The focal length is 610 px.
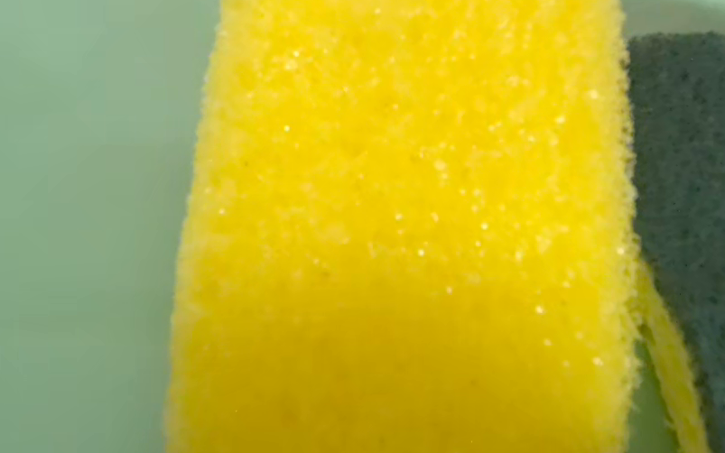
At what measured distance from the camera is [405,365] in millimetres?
86

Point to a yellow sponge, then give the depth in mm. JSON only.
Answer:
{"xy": [402, 234], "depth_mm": 90}

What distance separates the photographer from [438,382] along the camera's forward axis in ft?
0.281

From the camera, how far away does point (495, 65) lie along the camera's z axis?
95 millimetres

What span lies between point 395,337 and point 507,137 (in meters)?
0.033

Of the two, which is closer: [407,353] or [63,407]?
[407,353]

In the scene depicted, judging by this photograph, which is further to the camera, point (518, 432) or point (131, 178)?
point (131, 178)

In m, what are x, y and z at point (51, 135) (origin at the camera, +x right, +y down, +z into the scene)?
(-0.071, -0.020, 0.143)

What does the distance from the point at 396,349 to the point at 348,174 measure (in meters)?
0.024

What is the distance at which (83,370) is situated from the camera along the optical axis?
124 millimetres

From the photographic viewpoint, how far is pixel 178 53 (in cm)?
15.3

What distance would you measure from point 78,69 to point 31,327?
0.192 ft

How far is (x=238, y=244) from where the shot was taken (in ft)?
0.292

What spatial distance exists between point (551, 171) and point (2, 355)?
4.22 inches

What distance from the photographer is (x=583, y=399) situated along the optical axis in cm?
8.6

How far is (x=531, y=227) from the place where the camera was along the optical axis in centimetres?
9.0

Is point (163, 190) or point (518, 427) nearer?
point (518, 427)

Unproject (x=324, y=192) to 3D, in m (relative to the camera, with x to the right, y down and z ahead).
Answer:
(-0.006, -0.005, 0.091)
